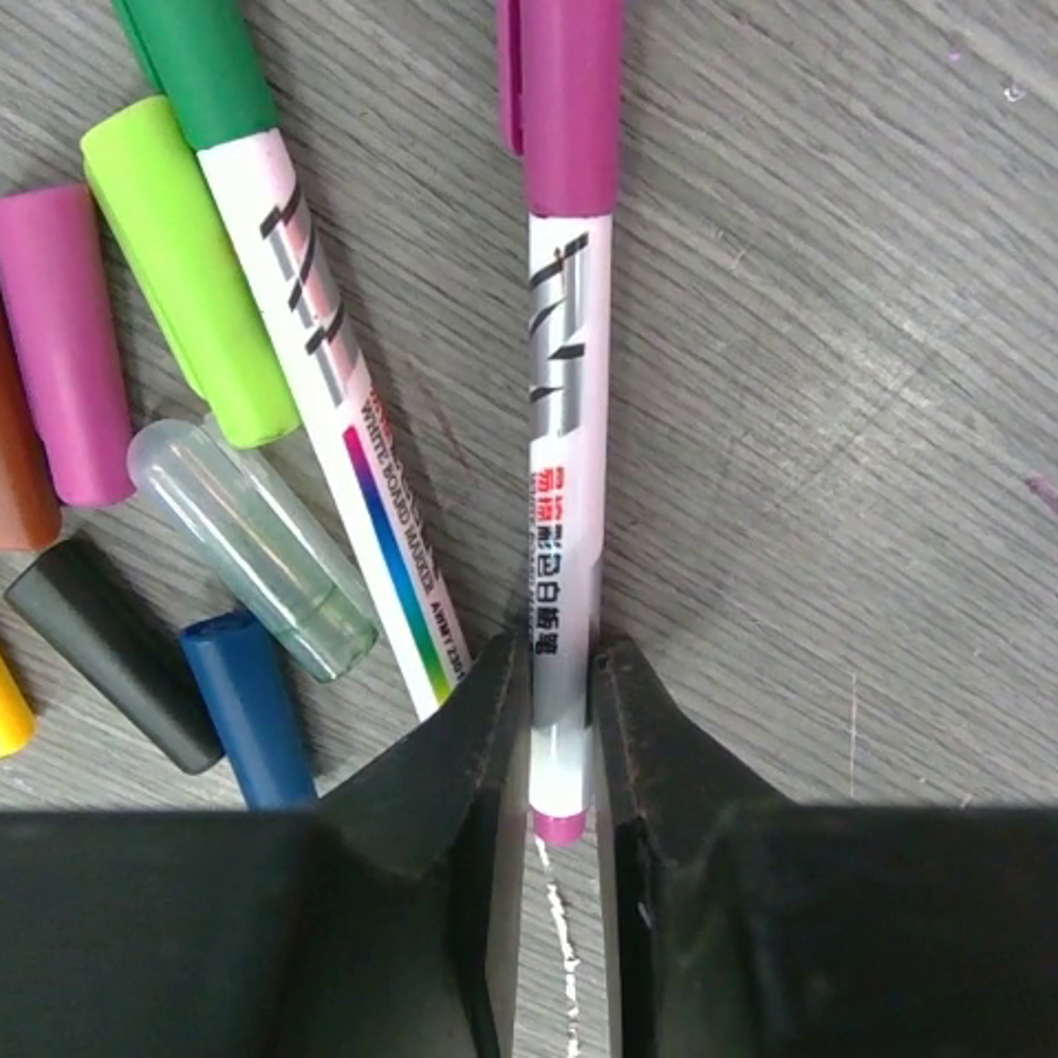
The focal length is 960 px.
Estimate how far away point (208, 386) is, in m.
0.122
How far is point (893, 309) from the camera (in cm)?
12.3
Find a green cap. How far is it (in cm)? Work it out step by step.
Pixel: (137, 159)
Opposite edges: (116, 116), (271, 440)
Size in the image = √((271 - 116)² + (440 - 116)²) = 359 px
Real size ≈ 4.0 cm
Distance = focal length · real size / size in the image = 960 · 4.0 / 359 = 10.7 cm
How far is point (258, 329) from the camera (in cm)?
12.0
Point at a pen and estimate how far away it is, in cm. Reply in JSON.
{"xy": [565, 111], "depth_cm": 10.1}
